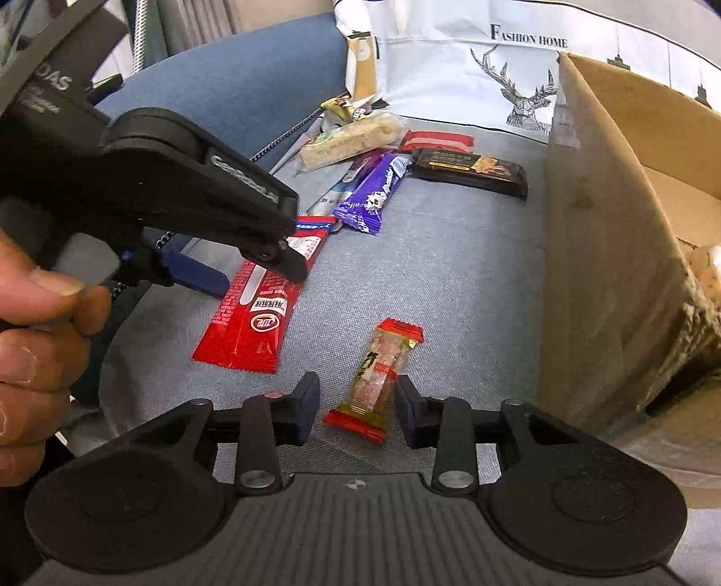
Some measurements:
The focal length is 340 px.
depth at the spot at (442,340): 20 cm
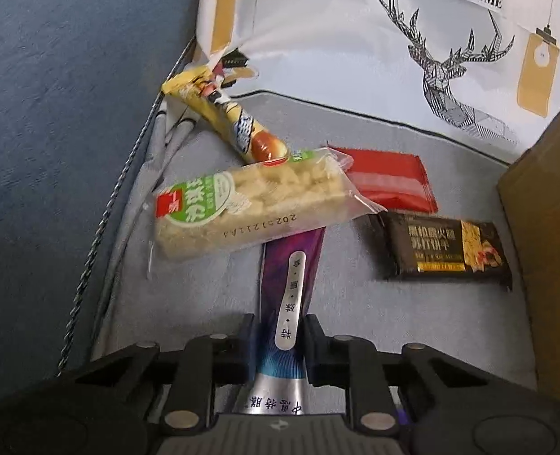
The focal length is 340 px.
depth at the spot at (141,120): 19 cm
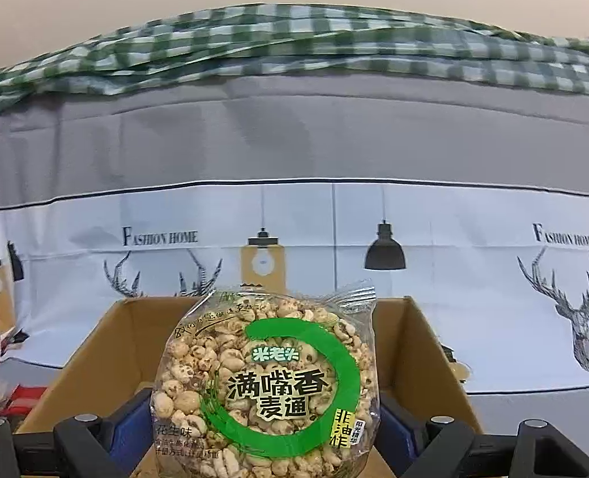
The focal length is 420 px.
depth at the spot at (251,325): 14 cm
